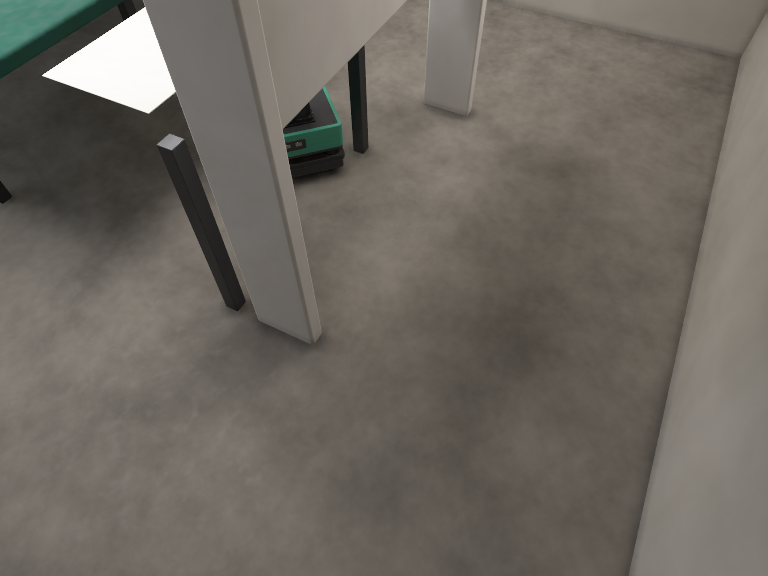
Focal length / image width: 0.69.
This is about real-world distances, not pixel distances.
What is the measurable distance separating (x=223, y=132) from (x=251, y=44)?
0.243 m

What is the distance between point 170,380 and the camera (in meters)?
1.684

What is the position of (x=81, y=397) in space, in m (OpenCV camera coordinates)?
(-0.925, 0.335, 1.653)

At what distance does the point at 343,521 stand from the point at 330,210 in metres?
1.148

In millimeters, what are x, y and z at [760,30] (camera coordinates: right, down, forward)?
(1736, -1188, 2492)

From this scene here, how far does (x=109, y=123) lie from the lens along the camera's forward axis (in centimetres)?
244.1

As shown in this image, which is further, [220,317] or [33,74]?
[33,74]

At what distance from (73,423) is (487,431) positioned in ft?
4.018

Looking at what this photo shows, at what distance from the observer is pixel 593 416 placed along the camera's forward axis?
5.262 feet

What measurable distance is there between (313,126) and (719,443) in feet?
5.308

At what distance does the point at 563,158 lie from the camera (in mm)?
2278

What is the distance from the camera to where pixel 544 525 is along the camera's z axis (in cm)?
142.7

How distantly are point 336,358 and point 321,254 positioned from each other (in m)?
0.438

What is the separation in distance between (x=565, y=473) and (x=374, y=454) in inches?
21.10

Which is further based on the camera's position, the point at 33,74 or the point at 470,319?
the point at 33,74

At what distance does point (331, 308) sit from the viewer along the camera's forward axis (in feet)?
6.033

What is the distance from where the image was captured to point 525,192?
85.05 inches

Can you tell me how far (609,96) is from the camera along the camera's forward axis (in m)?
2.530

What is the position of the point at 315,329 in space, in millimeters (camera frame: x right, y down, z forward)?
(-217, 131, 1708)

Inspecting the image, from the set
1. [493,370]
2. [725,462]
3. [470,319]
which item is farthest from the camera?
[470,319]

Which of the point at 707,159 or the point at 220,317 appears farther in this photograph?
the point at 707,159

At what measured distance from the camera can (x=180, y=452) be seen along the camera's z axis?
1.550 meters

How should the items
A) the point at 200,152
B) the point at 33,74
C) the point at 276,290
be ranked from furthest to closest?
1. the point at 33,74
2. the point at 276,290
3. the point at 200,152
